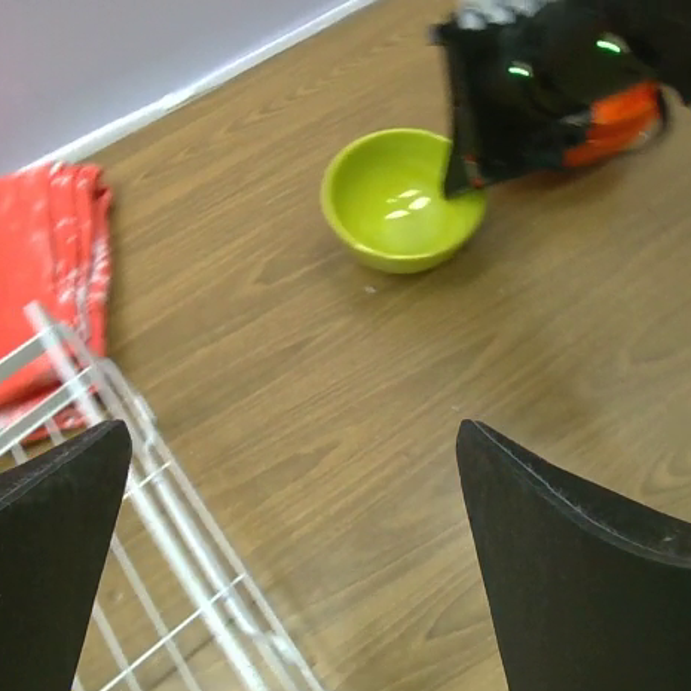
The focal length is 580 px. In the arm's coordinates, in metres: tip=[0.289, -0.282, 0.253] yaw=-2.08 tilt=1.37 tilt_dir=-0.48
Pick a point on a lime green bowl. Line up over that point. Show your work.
Lime green bowl: pixel (387, 208)
Spot straight below the gripper: (360, 576)
Offset right in the picture ~ 0.033 m
Offset up in the picture ~ 0.263 m
Picture right, in the arm's axes = (cos(yaw), sin(yaw)) = (cos(-2.08), sin(-2.08)) = (-0.487, -0.873)
Picture up, in the arm's axes = (-sin(yaw), cos(yaw)) = (0.873, -0.487)
Move = offset right * picture right + offset up * picture up = 0.033 * (-0.487, -0.873) + 0.263 * (0.873, -0.487) = (0.214, -0.157) m
Target = tip + move = (0.289, -0.282) + (0.214, -0.157) = (0.503, -0.439) m
Distance to move = sqrt(0.214**2 + (-0.157)**2) = 0.265 m
Lined up to begin with (within 0.02 m)? 0.265 >= 0.02, so no
